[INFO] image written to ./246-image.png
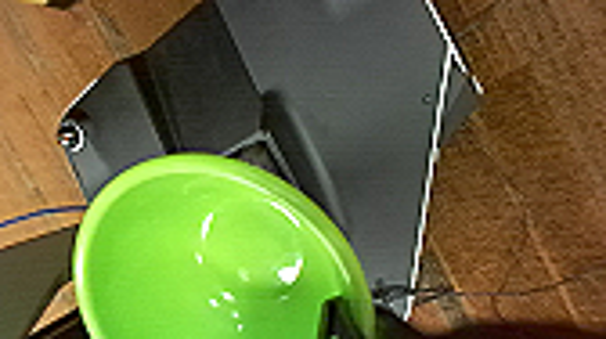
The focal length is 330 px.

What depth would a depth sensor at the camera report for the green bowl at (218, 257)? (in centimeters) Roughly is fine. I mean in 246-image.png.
It's 16 centimeters away.
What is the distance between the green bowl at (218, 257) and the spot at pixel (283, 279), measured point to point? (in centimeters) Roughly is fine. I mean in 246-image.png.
3 centimeters or so.
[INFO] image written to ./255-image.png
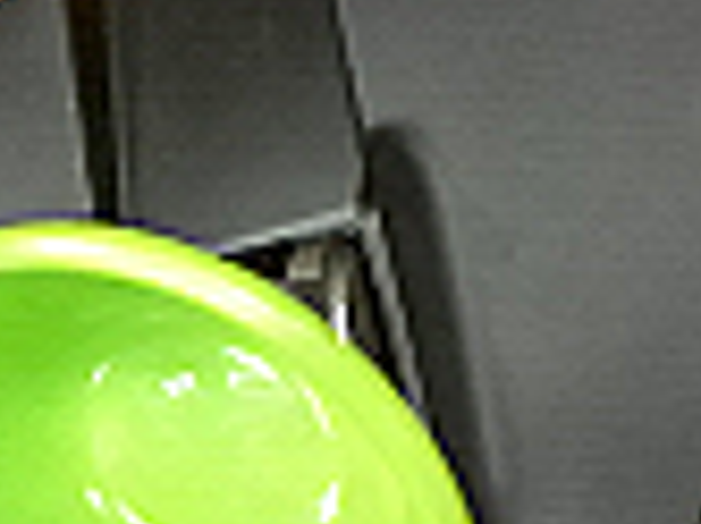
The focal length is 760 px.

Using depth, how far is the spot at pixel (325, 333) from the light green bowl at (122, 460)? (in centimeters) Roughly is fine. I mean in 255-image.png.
7 centimeters or so.
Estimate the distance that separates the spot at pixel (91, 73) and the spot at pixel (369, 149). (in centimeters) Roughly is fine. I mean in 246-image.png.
My estimate is 86 centimeters.
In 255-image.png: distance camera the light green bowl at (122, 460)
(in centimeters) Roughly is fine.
It's roughly 16 centimeters from the lens.
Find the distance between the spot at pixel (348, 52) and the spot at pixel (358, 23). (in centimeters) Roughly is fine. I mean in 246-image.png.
approx 4 centimeters
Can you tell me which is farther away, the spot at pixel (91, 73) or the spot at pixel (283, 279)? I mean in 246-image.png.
The spot at pixel (91, 73).
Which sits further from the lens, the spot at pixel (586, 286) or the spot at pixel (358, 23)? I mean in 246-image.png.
The spot at pixel (586, 286) is deeper.
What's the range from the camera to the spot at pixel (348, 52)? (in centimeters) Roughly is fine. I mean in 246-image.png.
Depth: 40 centimeters.
